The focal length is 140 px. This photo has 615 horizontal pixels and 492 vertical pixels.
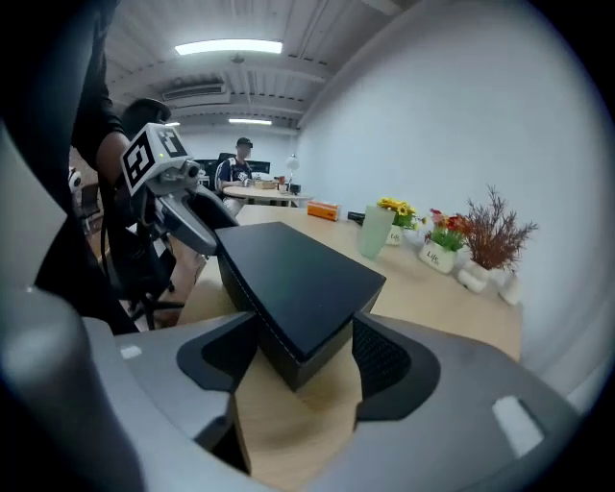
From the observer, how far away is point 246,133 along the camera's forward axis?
3.87 metres

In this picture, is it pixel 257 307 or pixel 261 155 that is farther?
pixel 261 155

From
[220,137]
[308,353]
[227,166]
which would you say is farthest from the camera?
[220,137]

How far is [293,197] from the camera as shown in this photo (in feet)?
4.18

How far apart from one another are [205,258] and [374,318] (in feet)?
6.14

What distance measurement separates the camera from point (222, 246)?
0.523ft

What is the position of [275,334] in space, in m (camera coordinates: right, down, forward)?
(-0.022, 0.062, 0.088)

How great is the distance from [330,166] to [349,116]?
0.74 m

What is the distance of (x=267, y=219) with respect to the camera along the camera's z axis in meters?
0.59

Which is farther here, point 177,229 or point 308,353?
point 177,229

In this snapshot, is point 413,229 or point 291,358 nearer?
point 291,358

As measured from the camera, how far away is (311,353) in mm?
74

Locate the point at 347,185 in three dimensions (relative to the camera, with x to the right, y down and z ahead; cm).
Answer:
(46.8, -67.5, 159.1)

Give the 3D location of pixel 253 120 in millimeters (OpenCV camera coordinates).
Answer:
(-1537, -3515, 3255)

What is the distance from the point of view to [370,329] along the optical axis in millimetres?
65

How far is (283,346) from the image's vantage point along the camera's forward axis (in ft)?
0.27

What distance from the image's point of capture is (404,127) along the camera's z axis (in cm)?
79.0

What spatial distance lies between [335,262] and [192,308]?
217 mm

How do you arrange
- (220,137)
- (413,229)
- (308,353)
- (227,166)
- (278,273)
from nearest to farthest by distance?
1. (308,353)
2. (278,273)
3. (413,229)
4. (227,166)
5. (220,137)

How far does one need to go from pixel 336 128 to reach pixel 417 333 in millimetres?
2447

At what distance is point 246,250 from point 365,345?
0.14 metres

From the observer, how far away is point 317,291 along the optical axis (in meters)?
0.12

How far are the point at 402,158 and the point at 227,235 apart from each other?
4.038ft
